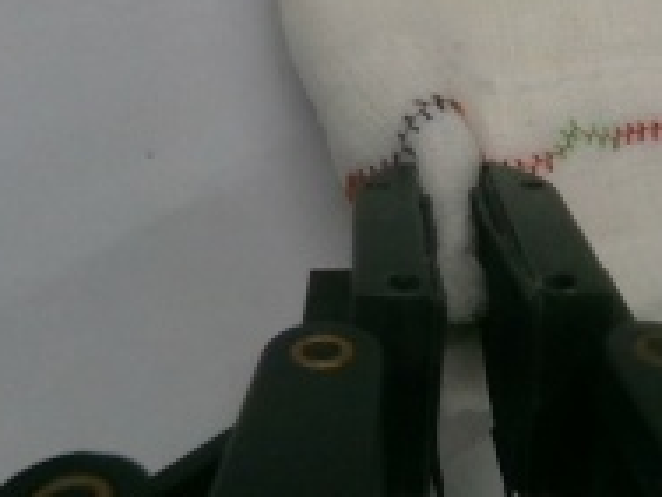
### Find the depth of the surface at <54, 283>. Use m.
It's roughly 0.118 m from the lens.

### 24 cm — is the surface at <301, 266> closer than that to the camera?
yes

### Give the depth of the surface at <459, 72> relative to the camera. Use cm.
It's about 10.0 cm away.

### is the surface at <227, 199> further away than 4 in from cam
yes

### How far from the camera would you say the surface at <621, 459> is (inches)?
About 2.8 in.

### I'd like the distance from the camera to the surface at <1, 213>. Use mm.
Roughly 121 mm.

